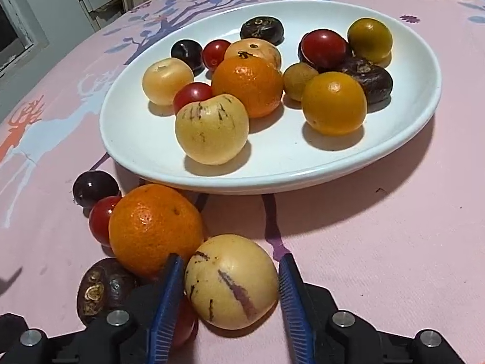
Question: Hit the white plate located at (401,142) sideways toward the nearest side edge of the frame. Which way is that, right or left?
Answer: Right.

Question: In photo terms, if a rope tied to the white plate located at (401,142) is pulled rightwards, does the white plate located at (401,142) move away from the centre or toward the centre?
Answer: Away from the centre.

